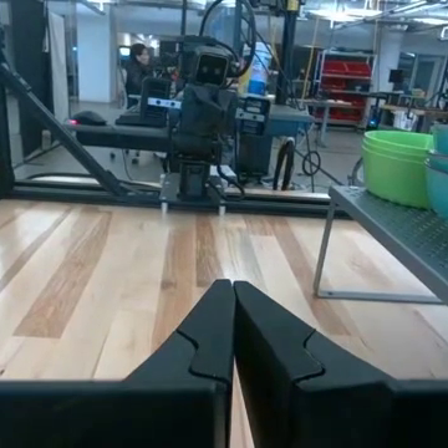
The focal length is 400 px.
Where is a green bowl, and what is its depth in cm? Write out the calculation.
Location: (395, 176)
Edge pixels: (391, 201), (400, 158)
Apparent span = √((400 - 391)² + (201 - 158)²) = 44 px
True span ≈ 4.3 cm
Depth = focal length · true span / apparent span = 400 · 4.3 / 44 = 39.1 cm
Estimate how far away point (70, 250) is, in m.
0.564
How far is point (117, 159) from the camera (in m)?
1.094
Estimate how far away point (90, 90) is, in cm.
369.4
